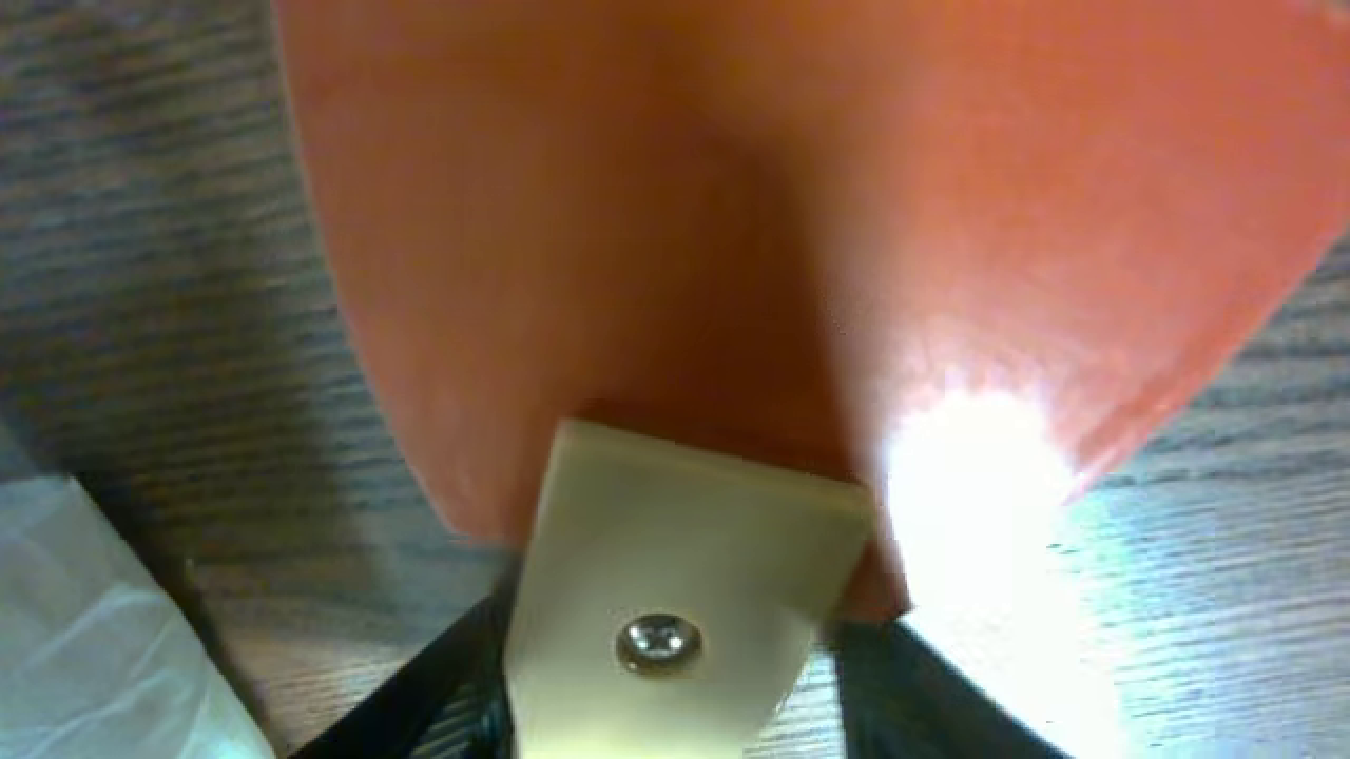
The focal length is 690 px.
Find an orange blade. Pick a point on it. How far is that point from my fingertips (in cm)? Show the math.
Where the fingertips would meet: at (667, 628), depth: about 9.5 cm
Orange blade: at (739, 254), depth: about 7.5 cm
Ahead = object depth - fingertip depth = 7.5 - 9.5 = -2.0 cm
Right of the fingertips: about 0.8 cm
Down from the fingertips: about -4.8 cm
Total distance = sqrt(ahead^2 + right^2 + down^2) = sqrt((-2.0)^2 + 0.8^2 + (-4.8)^2) = 5.3 cm
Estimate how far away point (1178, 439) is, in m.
0.09
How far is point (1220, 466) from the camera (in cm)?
8.8
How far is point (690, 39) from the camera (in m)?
0.07
